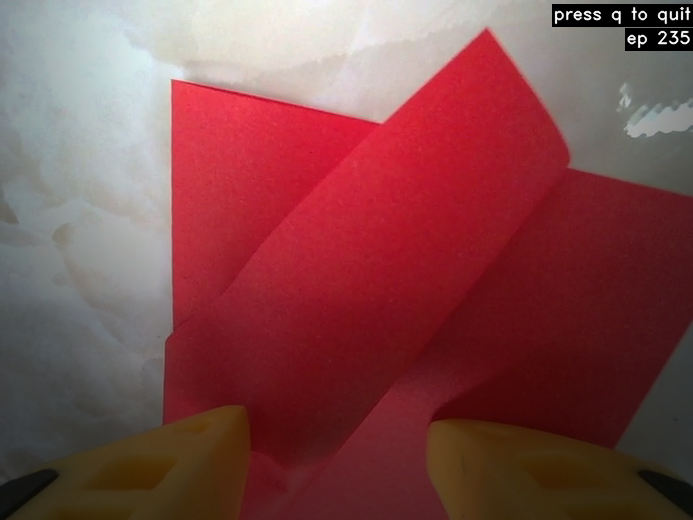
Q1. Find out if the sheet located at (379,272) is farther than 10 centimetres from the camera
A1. no

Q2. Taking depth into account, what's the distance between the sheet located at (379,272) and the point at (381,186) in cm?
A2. Just about 1.5 centimetres.

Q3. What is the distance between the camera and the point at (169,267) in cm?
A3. About 9.5 centimetres.

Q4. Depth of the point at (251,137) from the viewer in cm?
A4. That's 7.7 centimetres.

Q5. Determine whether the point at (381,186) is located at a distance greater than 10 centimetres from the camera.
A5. no

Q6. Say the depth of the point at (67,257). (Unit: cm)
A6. Looks like 10.5 centimetres.

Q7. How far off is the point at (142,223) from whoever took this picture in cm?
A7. Its depth is about 9.3 centimetres.

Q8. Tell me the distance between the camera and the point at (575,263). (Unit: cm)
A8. 6.7 centimetres, roughly.

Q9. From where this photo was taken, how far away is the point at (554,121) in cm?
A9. 6.1 centimetres.

